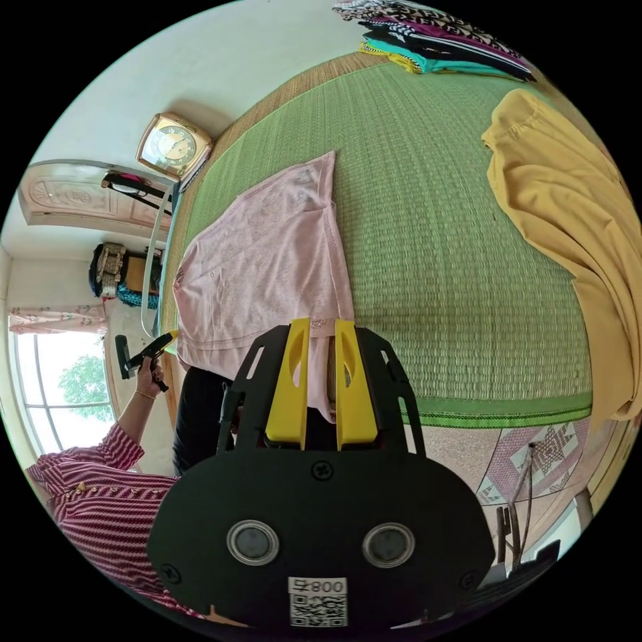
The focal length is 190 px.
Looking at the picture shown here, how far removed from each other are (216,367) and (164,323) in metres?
0.608

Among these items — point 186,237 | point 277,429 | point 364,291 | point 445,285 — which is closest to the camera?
point 277,429

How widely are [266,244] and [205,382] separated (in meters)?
0.381

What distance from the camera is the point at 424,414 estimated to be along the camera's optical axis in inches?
6.35

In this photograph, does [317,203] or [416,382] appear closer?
[416,382]

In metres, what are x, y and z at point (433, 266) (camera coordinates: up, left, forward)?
(0.061, -0.113, 0.168)

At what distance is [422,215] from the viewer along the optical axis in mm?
172

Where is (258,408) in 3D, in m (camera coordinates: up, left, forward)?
(-0.032, 0.025, 0.067)

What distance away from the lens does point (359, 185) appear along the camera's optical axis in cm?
21.3

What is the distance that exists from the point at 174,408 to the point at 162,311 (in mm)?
2582

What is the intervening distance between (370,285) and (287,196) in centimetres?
22.5

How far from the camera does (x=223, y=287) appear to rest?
1.200 ft

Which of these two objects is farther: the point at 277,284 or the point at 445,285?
the point at 277,284

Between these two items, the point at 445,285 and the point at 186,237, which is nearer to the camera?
the point at 445,285

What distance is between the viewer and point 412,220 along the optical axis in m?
0.178

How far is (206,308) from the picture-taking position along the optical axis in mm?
400

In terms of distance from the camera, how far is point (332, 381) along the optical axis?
214 millimetres

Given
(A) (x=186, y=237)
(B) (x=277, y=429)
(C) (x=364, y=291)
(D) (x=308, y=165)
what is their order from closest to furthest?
(B) (x=277, y=429), (C) (x=364, y=291), (D) (x=308, y=165), (A) (x=186, y=237)

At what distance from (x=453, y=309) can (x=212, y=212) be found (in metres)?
0.654

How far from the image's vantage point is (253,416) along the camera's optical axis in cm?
6.4

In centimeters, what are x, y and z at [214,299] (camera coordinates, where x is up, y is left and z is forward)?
(5.9, 24.7, 38.0)

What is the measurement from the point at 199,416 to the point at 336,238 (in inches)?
20.32

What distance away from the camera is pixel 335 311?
0.217 meters
